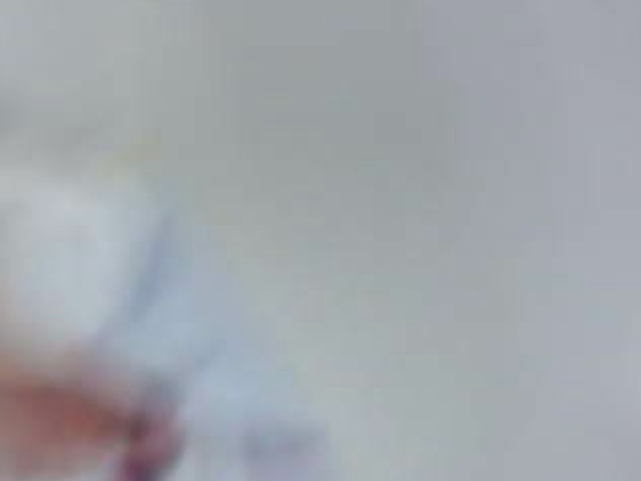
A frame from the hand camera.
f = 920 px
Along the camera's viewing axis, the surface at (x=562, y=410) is 0.211 m out.
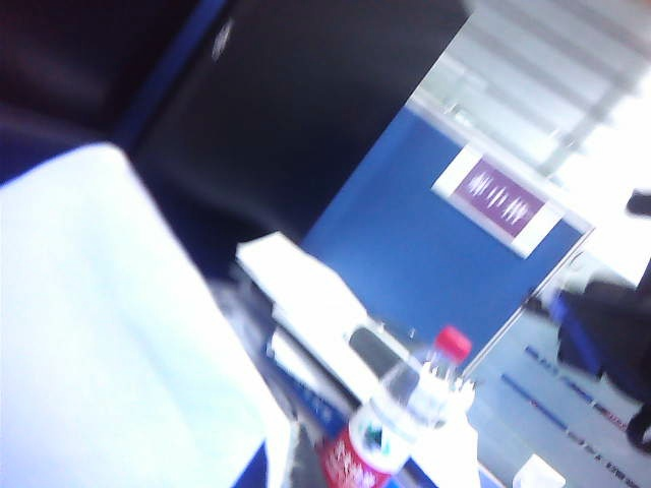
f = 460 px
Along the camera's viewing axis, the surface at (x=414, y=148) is 0.741 m out.
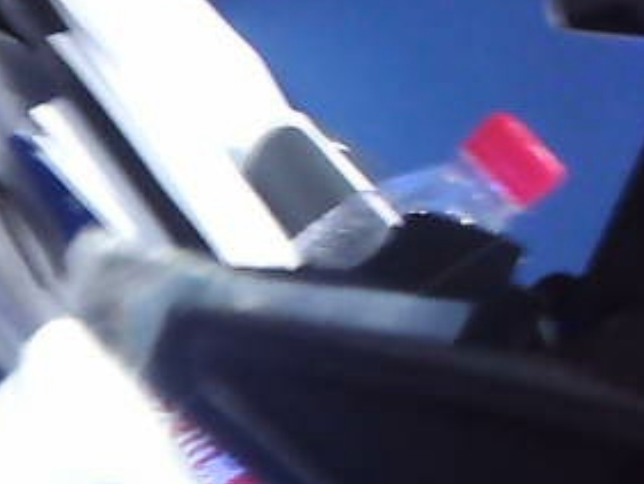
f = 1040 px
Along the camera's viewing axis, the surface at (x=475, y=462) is 0.130 m out.
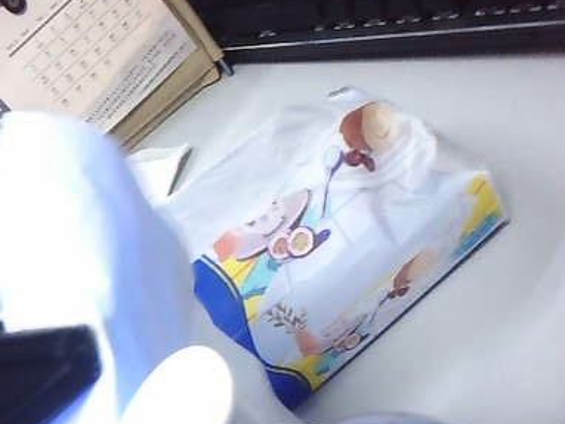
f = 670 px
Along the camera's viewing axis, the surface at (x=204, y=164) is 0.456 m out.
